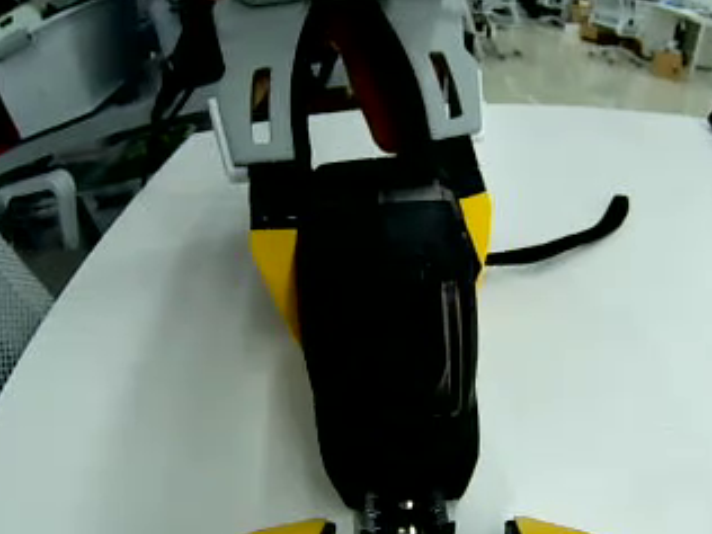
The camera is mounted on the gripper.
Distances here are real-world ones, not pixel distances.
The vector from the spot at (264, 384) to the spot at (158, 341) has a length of 7 cm.
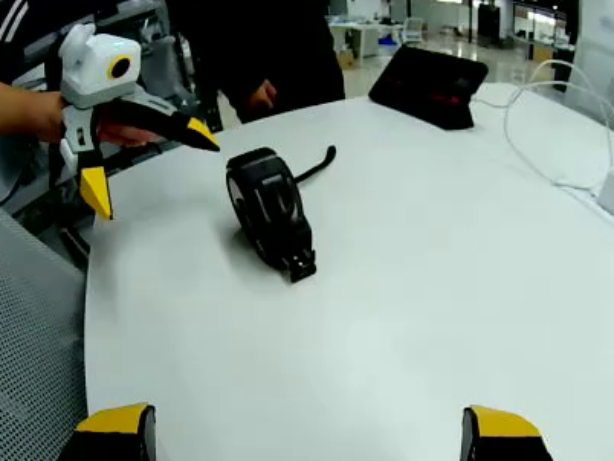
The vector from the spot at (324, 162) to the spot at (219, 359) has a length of 28 cm.
